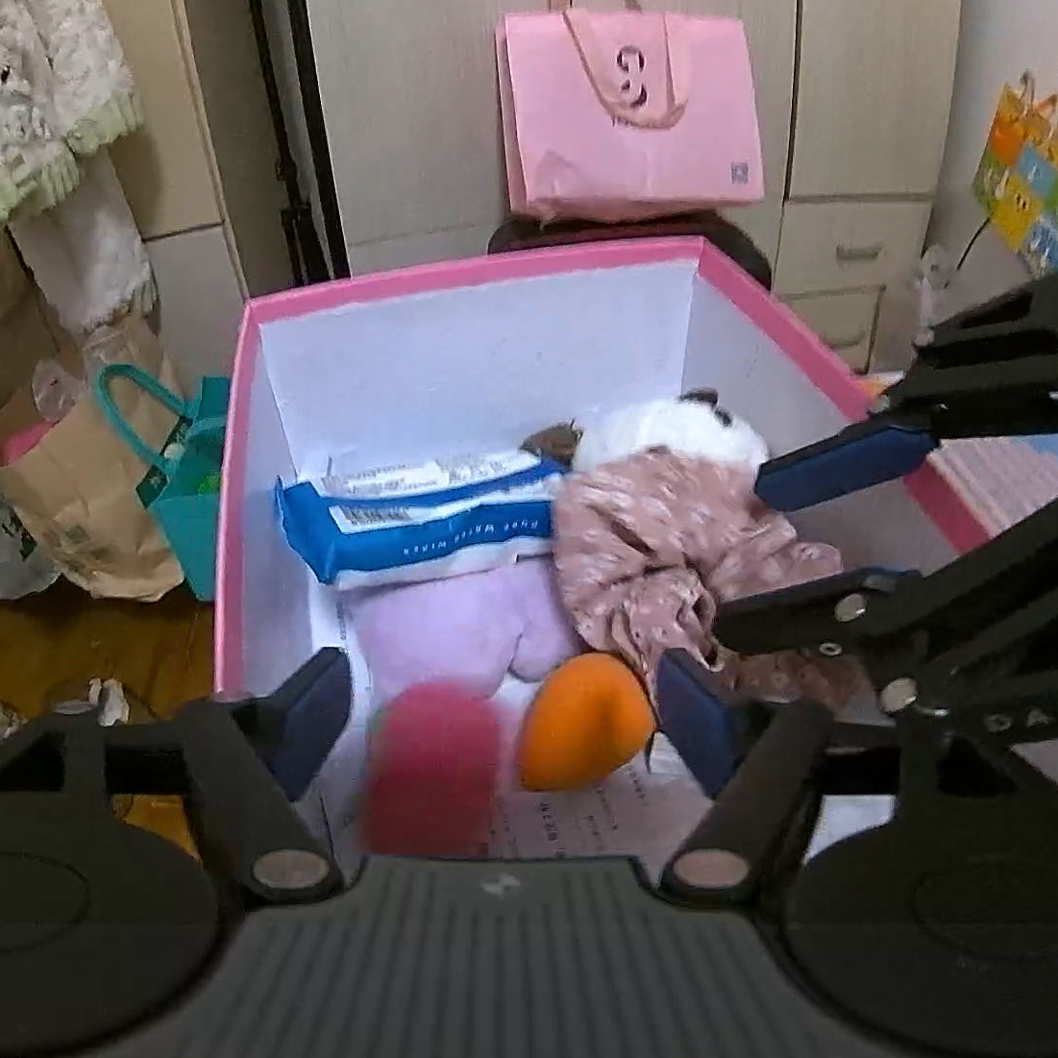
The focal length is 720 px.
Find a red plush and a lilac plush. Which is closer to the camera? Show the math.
Red plush: pixel (437, 744), depth ~ 21.9 cm
Lilac plush: pixel (475, 627), depth ~ 24.1 cm
Compare the depths: 21.9 < 24.1
Closer to the camera: red plush
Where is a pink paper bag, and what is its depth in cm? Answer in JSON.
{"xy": [629, 115], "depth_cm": 76.0}
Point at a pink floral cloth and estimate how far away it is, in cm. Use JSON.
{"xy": [661, 536], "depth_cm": 22.1}
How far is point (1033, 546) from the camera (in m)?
0.109
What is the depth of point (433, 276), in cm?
28.3
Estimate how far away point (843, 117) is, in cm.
90.8
